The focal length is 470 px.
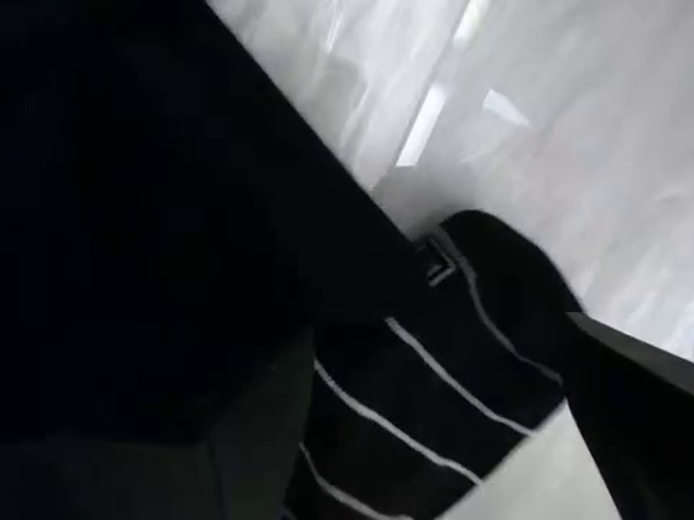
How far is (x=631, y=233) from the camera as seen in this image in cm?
13.3

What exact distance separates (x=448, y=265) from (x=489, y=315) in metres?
0.019

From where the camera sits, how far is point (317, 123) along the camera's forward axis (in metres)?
0.110

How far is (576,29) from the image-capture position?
114 mm

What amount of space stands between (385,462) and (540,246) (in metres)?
0.075

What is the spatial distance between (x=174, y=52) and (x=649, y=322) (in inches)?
6.12

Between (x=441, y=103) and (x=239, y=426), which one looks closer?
(x=239, y=426)

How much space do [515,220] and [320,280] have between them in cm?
5.6

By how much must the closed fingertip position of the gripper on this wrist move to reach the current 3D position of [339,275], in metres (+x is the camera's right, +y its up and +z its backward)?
(-0.023, 0.014, -0.007)

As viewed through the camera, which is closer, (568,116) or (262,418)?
(262,418)

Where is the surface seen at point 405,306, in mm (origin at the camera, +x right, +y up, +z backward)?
(15, -12, -119)

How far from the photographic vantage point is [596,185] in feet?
0.416

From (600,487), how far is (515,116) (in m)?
0.137

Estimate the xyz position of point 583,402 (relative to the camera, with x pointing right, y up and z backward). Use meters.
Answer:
(0.047, -0.028, -0.088)

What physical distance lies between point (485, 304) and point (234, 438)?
0.256 feet

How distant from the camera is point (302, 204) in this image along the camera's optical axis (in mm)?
110

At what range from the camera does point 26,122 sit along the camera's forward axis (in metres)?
0.100

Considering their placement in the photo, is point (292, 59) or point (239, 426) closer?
point (239, 426)

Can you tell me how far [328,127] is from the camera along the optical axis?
0.111 metres

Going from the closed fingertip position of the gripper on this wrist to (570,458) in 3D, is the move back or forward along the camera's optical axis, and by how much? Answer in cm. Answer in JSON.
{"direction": "forward", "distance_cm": 4.7}

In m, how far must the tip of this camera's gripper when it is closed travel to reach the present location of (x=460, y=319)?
0.018

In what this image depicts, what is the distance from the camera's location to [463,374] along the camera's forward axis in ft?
0.414

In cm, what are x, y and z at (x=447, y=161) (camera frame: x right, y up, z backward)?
(2.6, 2.5, -11.8)

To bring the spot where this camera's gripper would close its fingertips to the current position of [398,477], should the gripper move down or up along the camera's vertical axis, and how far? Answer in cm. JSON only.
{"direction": "down", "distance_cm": 4.3}

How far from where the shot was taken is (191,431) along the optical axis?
0.061 meters
